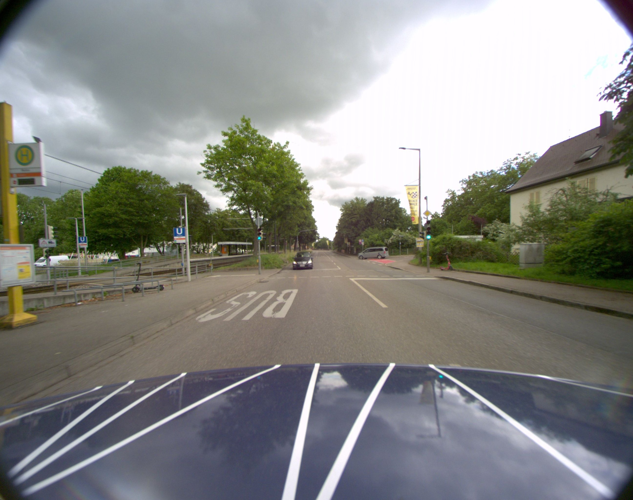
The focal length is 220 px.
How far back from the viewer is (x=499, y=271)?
40.7ft

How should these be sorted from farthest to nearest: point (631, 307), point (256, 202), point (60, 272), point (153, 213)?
1. point (153, 213)
2. point (256, 202)
3. point (60, 272)
4. point (631, 307)

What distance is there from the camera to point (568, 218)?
41.1 ft

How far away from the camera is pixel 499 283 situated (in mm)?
9866

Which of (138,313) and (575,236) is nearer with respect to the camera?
(138,313)

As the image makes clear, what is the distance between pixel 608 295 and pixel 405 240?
1304 inches

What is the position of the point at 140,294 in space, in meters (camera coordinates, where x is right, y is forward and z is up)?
(-7.38, 9.24, -1.72)

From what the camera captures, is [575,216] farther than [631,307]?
Yes

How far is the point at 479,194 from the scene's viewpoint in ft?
186

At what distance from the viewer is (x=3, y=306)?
18.9 ft

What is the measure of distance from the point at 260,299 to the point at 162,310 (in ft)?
9.60

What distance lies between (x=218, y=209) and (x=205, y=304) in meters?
49.0

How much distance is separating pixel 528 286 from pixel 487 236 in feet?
134

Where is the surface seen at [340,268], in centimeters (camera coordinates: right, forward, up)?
(214, 2070, -145)

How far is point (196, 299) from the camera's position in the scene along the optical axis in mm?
7671

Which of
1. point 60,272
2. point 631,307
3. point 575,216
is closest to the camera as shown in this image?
point 631,307

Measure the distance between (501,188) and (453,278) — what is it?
53.9 m

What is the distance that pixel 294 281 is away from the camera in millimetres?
12622

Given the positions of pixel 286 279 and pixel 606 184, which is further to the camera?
pixel 606 184

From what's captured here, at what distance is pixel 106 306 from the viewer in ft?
24.4

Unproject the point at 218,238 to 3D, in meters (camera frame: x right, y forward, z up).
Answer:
(-22.51, 50.37, 3.22)

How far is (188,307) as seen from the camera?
6.71 metres

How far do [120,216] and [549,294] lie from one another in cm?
3205
